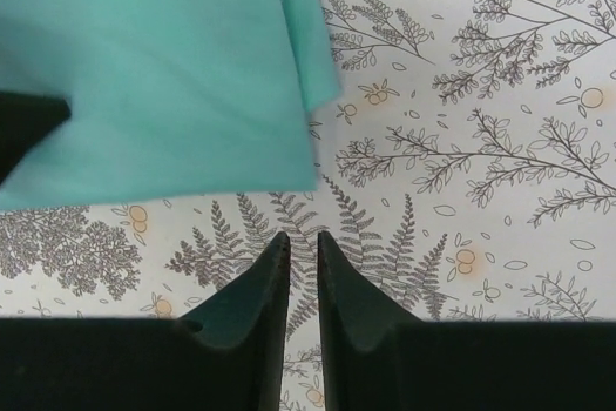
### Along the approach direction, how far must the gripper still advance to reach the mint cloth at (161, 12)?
Around 4.9in

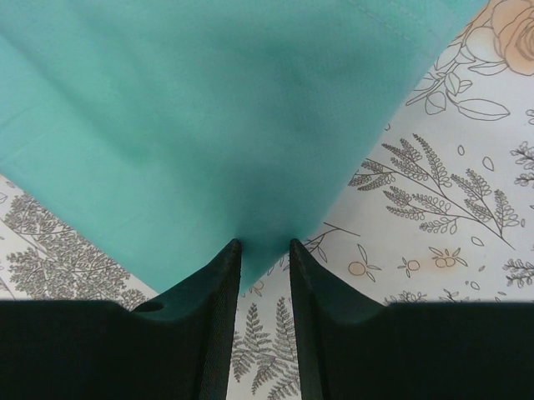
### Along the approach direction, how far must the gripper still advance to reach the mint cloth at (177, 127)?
Around 2.2in

